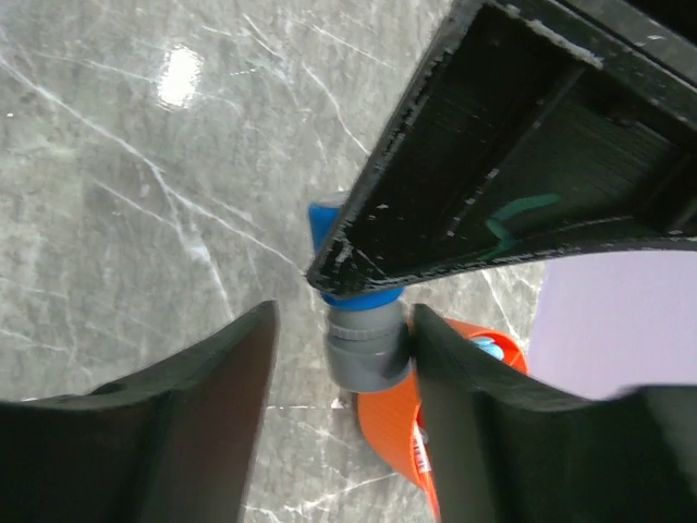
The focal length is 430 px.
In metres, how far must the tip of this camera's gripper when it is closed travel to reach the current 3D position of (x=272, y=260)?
0.21

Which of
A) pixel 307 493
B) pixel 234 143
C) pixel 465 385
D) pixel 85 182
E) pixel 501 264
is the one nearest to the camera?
pixel 465 385

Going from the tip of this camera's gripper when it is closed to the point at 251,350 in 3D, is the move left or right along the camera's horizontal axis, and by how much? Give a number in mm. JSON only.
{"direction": "left", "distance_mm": 24}

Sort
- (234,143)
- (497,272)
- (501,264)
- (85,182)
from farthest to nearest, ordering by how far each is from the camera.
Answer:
(497,272) > (234,143) > (85,182) > (501,264)

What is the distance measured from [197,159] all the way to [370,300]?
0.762 ft

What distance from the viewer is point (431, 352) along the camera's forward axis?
0.11m

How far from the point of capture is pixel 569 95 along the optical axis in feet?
0.27

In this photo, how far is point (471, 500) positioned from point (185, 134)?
0.970 ft

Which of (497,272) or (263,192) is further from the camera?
(497,272)

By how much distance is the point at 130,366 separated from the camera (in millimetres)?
293

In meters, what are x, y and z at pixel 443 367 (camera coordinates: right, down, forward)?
(0.020, 0.025, 0.097)

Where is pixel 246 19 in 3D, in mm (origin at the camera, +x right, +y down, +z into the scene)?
(-82, -179, 317)

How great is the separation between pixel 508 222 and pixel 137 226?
0.26 meters

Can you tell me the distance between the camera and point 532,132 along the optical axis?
86 millimetres

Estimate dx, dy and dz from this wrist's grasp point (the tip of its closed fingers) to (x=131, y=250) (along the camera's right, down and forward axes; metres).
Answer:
(-0.147, -0.025, 0.138)

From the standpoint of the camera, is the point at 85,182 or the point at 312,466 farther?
the point at 312,466

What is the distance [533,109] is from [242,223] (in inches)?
10.84

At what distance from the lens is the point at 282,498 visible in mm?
372

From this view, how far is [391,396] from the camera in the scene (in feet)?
1.13

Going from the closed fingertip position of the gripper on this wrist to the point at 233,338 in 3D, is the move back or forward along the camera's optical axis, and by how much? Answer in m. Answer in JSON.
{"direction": "back", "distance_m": 0.042}

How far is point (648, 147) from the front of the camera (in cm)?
8.8

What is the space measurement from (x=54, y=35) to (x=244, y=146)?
128 millimetres

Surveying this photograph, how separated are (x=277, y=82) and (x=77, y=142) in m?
0.15

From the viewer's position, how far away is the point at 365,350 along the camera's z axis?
131 mm

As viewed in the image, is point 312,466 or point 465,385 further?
point 312,466

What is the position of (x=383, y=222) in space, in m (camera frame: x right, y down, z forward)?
(0.007, -0.009, 0.105)

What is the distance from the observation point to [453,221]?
0.10 metres
